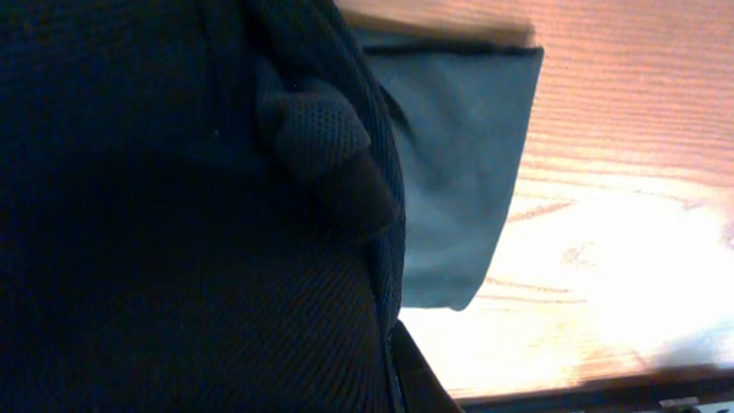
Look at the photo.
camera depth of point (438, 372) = 0.313 meters.
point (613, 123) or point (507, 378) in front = Point (613, 123).
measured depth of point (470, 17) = 0.194 meters.
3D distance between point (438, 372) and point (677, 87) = 0.266 meters.
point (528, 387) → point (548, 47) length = 0.294 meters.
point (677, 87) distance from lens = 0.232 meters.
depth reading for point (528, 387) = 0.344 meters.
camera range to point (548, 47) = 0.207 meters.
